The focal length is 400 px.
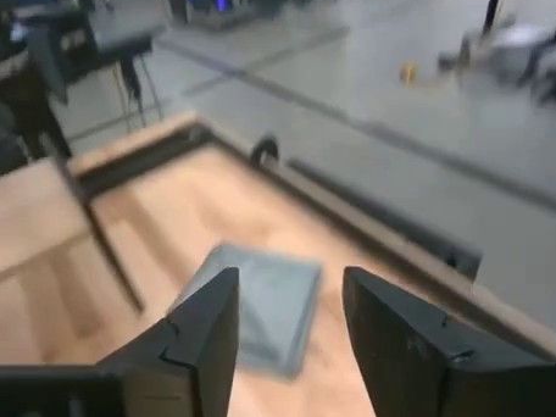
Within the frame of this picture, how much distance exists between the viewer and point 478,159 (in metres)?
2.08

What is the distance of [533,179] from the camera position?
1.90 meters

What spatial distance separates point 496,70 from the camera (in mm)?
2824

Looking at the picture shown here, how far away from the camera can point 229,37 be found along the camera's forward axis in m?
4.16

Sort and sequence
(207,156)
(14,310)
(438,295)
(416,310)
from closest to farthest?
(416,310), (438,295), (14,310), (207,156)

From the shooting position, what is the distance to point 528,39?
2828 mm

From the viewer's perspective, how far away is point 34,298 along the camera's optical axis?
1.718 feet

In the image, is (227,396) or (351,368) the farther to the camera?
(351,368)

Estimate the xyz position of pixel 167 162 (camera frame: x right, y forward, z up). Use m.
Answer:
(-0.216, 0.761, 0.089)

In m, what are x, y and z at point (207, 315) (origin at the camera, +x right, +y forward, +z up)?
(-0.014, 0.075, -0.020)

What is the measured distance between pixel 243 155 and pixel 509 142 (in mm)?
1939

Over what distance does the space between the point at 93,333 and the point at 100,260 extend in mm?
132

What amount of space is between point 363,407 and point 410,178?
176.6 centimetres

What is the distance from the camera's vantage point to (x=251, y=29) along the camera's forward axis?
4.24 meters

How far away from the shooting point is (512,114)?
2.37 meters

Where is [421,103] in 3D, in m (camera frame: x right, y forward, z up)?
(0.913, 2.599, 0.676)

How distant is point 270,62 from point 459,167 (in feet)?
6.59

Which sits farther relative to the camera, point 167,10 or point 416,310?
point 167,10

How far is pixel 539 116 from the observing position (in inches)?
91.07

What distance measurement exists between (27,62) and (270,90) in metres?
2.75

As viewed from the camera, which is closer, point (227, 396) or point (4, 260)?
point (227, 396)

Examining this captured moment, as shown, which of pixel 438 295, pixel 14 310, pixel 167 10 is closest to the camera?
pixel 438 295

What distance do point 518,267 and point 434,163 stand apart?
725mm
